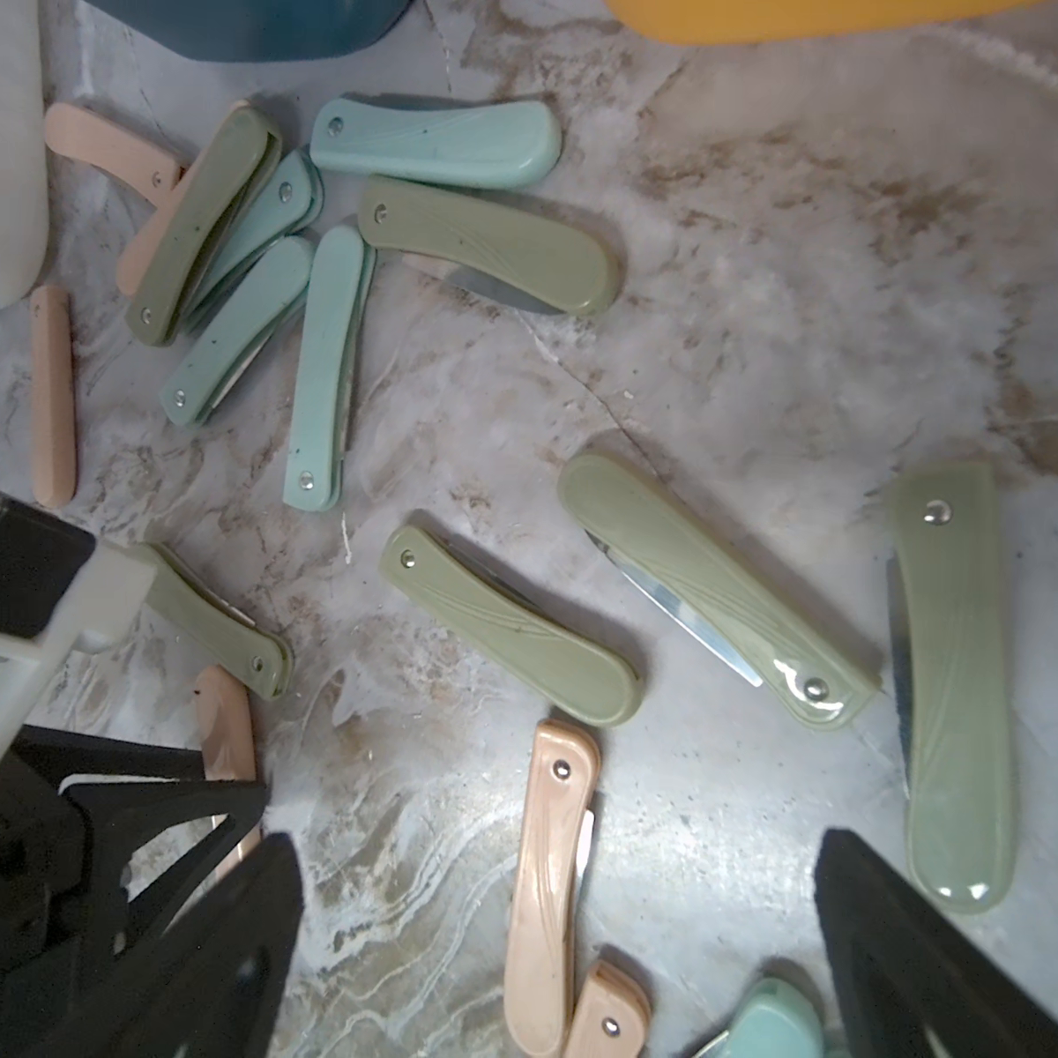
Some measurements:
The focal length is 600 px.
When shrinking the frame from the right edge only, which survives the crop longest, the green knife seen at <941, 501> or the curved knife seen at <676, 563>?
The curved knife
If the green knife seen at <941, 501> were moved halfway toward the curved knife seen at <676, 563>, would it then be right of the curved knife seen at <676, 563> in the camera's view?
Yes
